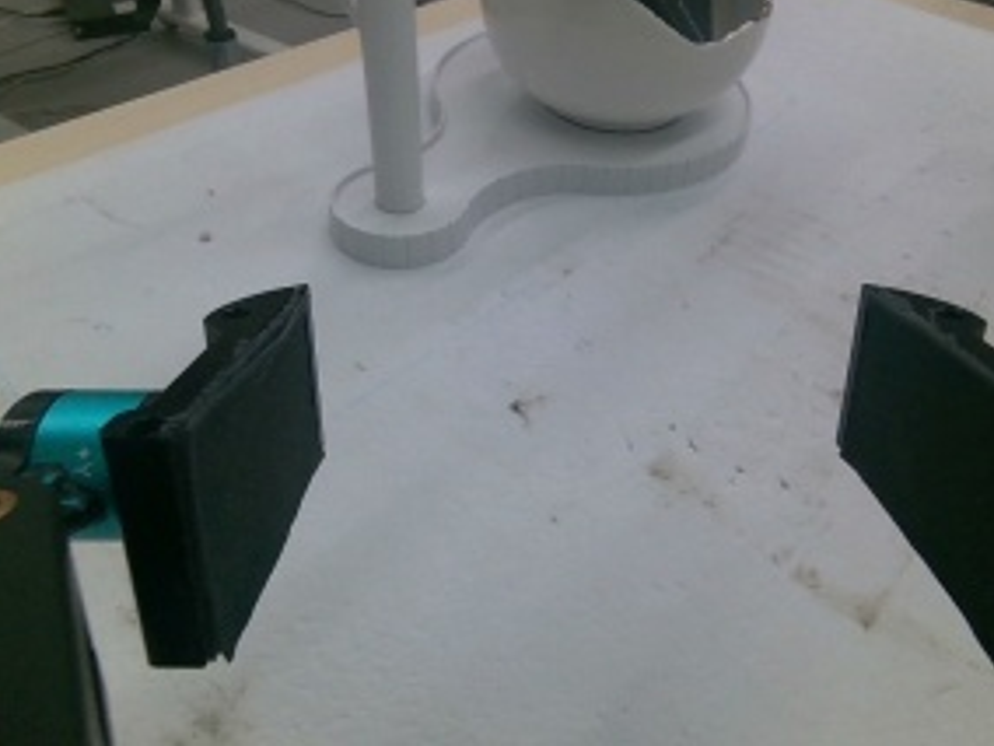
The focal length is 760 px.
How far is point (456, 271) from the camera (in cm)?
30.8
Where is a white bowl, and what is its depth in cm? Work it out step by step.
Position in the image: (589, 50)
Opposite edges: (484, 17), (764, 17)
Apparent size = 764 − 484 = 280 px
Actual size ≈ 12.8 cm
Distance from the camera = focal length × actual size ÷ apparent size = 760 × 12.8 ÷ 280 = 34.7 cm
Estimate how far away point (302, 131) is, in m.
0.38
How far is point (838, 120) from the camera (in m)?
0.42
